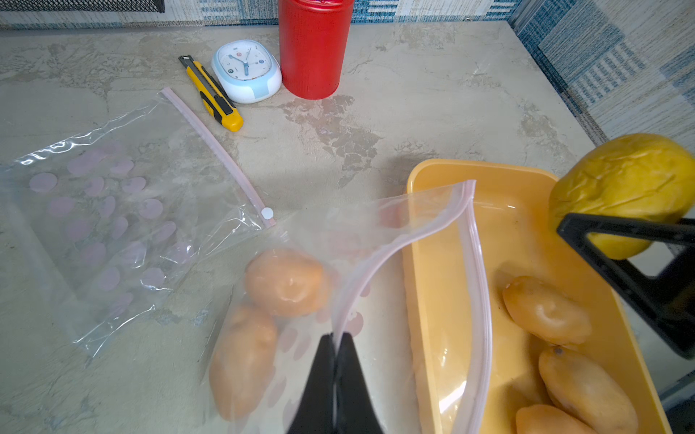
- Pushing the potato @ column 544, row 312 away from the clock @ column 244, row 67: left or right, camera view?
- Right
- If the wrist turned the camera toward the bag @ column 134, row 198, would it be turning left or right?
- Left
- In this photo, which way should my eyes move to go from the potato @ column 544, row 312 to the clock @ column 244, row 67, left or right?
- Left
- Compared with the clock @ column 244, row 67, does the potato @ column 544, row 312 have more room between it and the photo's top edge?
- Yes
